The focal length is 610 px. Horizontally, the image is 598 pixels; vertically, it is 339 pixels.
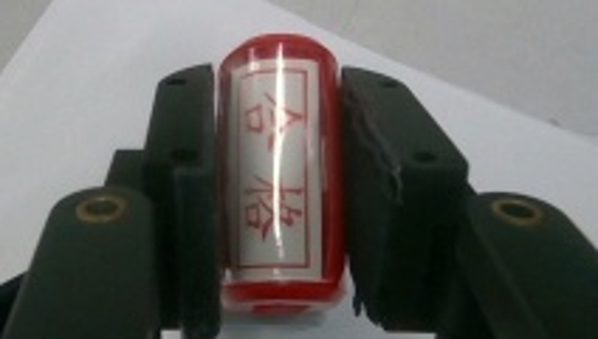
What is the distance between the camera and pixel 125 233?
73 millimetres

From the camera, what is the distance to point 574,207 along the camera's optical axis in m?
0.153

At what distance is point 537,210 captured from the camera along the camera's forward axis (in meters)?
0.084

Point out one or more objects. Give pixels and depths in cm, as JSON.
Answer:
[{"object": "red stamp", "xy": [277, 179], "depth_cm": 10.4}]

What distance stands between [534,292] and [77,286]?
4.9cm

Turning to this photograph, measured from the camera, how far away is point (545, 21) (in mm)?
170

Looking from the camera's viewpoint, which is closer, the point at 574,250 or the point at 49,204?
the point at 574,250

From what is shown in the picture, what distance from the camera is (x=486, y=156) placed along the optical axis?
153 millimetres

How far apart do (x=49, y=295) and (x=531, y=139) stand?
12.7 centimetres

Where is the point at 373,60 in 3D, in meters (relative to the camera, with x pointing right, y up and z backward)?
(0.018, 0.027, -0.158)

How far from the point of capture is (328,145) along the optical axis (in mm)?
108

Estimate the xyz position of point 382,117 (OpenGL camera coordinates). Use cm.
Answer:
(1.3, 0.8, -9.8)

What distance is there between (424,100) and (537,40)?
0.038m

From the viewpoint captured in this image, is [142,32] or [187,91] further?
[142,32]

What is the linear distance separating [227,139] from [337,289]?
32 millimetres

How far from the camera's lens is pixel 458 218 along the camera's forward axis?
3.39 inches

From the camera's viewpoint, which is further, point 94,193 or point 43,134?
point 43,134

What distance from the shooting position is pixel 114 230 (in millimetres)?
73
